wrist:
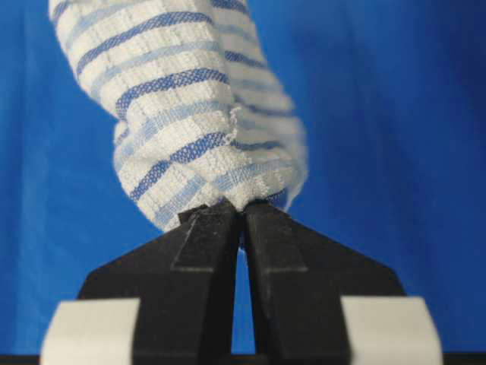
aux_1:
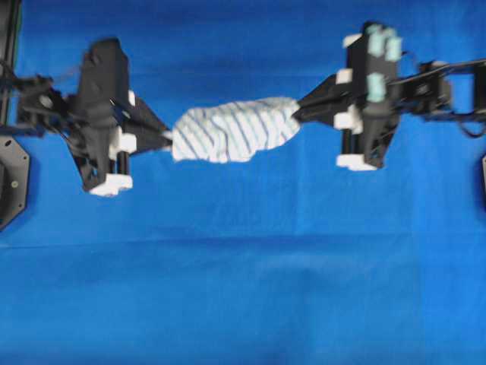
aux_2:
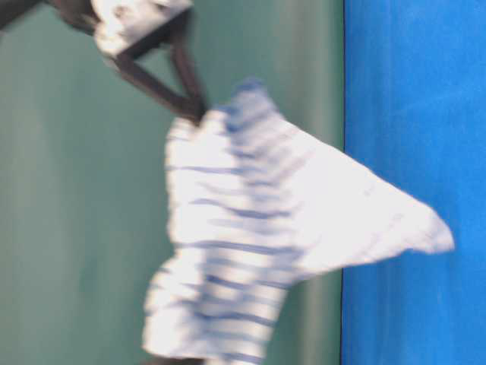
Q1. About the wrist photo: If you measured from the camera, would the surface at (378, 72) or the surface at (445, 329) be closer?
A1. the surface at (445, 329)

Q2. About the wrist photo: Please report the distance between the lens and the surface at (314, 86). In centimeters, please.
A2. 42.1 centimeters

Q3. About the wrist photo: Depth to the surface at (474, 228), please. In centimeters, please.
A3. 38.6 centimeters

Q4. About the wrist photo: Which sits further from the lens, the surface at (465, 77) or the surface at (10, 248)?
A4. the surface at (465, 77)

